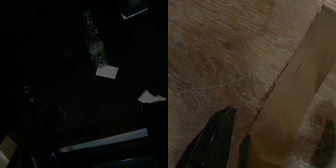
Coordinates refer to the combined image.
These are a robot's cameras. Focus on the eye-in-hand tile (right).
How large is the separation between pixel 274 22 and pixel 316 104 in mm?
62

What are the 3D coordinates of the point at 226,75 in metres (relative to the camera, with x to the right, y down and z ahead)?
(-0.016, -0.005, 0.120)

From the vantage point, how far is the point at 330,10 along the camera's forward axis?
12.6cm

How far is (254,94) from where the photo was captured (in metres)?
0.12

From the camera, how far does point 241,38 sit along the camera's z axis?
0.412 ft

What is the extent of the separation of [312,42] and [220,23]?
0.06 metres

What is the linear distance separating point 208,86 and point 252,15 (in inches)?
2.24

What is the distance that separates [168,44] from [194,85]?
0.03m

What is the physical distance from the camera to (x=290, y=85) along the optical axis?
4.52 inches

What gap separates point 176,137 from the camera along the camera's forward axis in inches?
4.49

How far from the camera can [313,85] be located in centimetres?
11.4

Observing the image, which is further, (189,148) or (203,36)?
(203,36)

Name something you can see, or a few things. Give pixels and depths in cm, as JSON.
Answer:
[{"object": "cardboard strip", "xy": [301, 88], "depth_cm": 11.4}]

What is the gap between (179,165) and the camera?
0.07 meters

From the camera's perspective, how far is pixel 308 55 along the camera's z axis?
0.12m

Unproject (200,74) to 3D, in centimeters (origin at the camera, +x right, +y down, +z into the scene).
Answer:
(-3.2, -0.6, 12.2)
